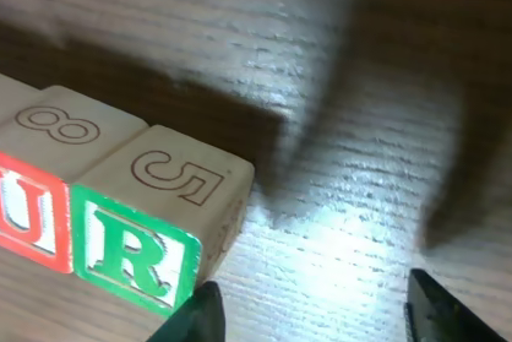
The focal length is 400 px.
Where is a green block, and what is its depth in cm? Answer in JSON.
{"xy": [137, 256], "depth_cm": 8.2}
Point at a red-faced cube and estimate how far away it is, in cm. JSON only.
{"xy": [17, 163], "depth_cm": 8.0}
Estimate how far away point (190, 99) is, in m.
0.10
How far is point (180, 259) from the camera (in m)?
0.08
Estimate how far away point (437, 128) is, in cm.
8.6
